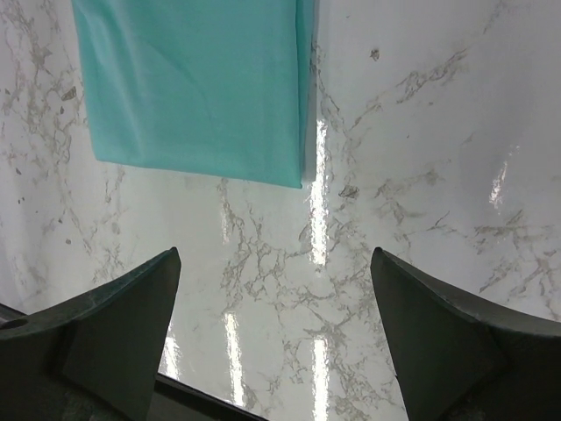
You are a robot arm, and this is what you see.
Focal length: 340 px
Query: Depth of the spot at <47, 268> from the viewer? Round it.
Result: 43 centimetres.
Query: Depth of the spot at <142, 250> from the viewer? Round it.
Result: 34 centimetres.
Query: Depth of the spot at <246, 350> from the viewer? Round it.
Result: 31 centimetres.
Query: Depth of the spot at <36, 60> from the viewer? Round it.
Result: 33 centimetres.
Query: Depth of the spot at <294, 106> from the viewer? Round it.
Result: 21 centimetres.
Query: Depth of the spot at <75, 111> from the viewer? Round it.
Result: 33 centimetres.
